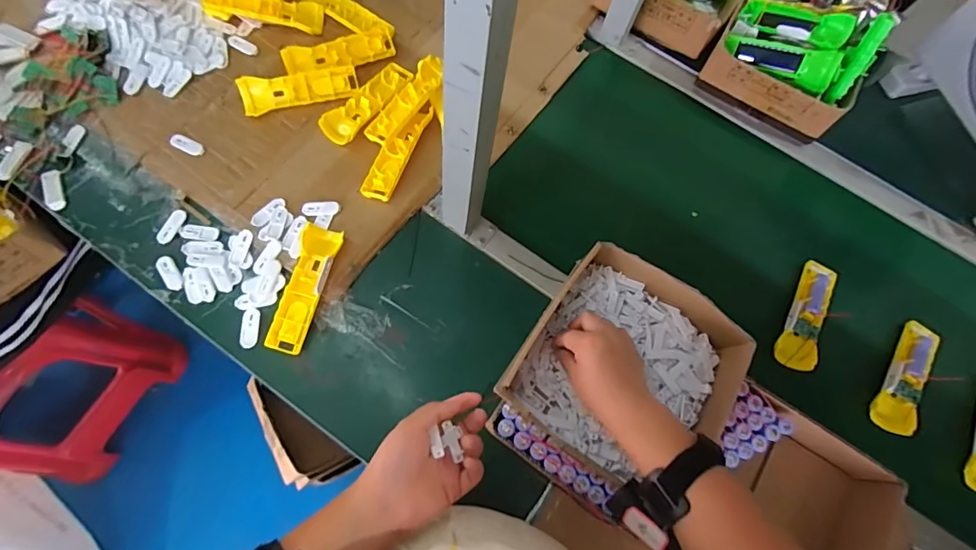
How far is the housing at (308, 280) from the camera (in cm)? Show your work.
Endpoints: (325, 228), (282, 353)
Real span ≈ 16.5 cm
Span in pixels = √((325 − 282)² + (353 − 228)²) = 132 px
Focal length ≈ 470 px
Depth = focal length × real span ÷ span in pixels = 470 × 16.5 ÷ 132 = 58.8 cm
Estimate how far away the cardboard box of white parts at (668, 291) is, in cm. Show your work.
Endpoints: (540, 317), (725, 425)
Real span ≈ 22.2 cm
Span in pixels = √((725 − 540)² + (425 − 317)²) = 214 px
Depth = focal length × real span ÷ span in pixels = 470 × 22.2 ÷ 214 = 48.8 cm
